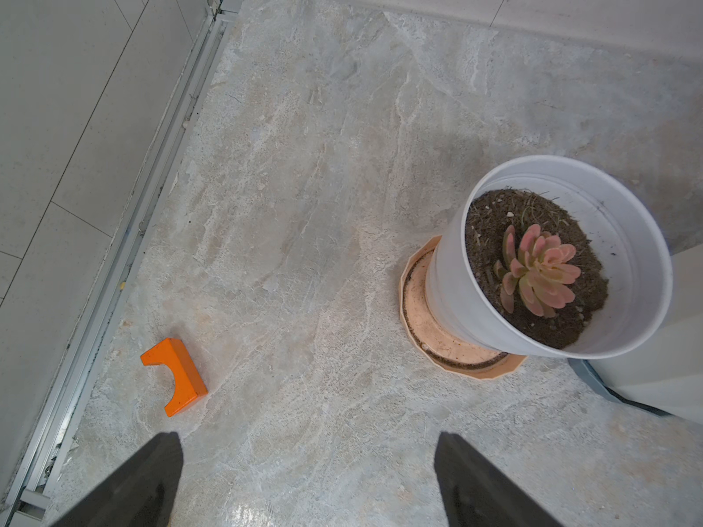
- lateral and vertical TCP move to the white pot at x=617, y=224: right by 21.9 cm, up by 2.5 cm
